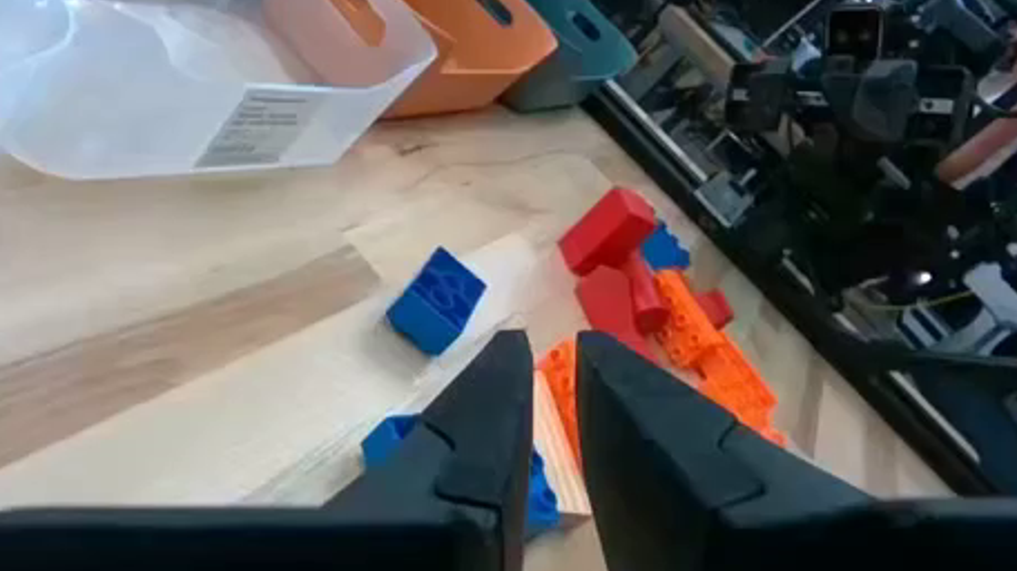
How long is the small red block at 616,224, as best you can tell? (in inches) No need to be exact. 3
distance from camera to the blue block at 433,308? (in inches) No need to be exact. 13
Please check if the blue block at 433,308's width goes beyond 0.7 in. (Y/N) Y
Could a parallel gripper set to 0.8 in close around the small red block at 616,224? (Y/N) N
